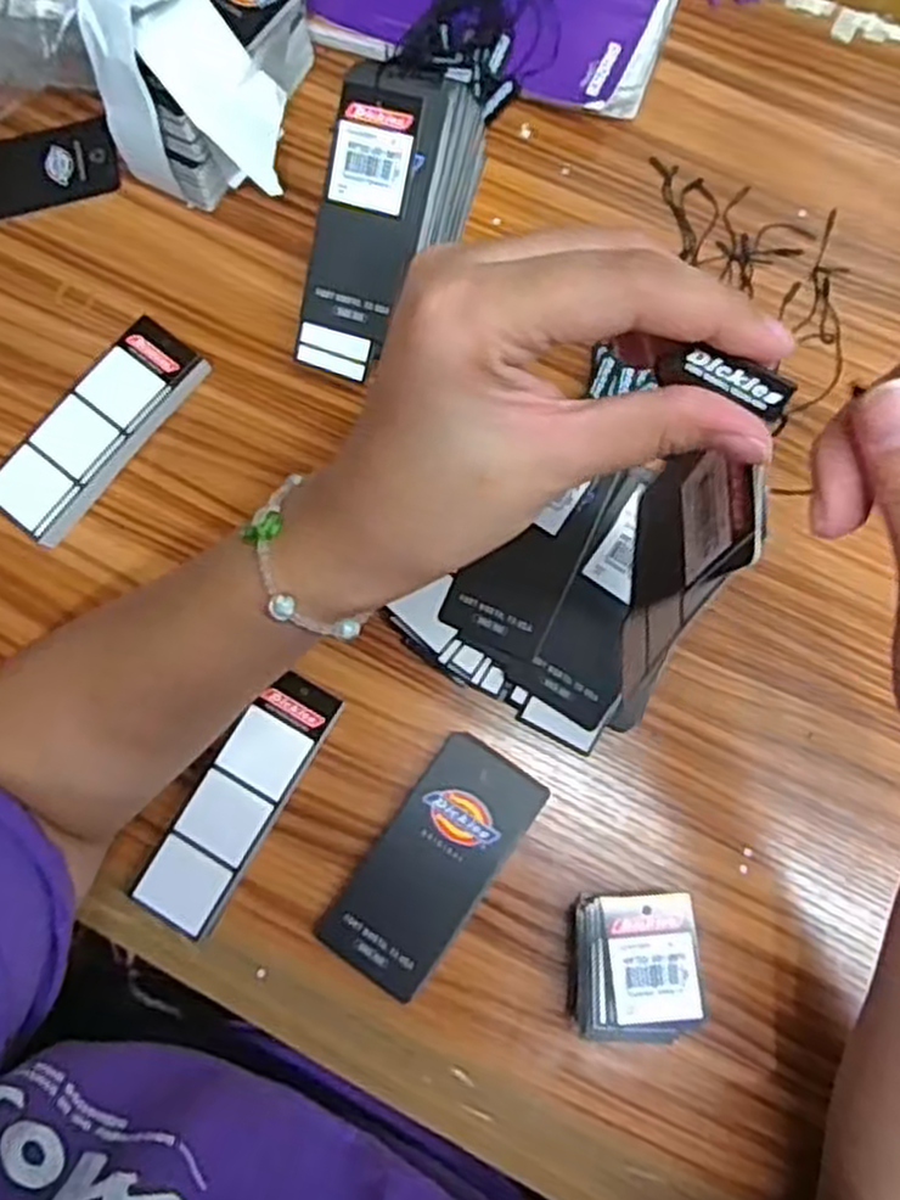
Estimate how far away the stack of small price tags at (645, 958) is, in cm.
37.4
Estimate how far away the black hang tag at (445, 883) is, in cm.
39.5
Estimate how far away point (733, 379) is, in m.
0.200
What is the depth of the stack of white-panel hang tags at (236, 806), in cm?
40.1
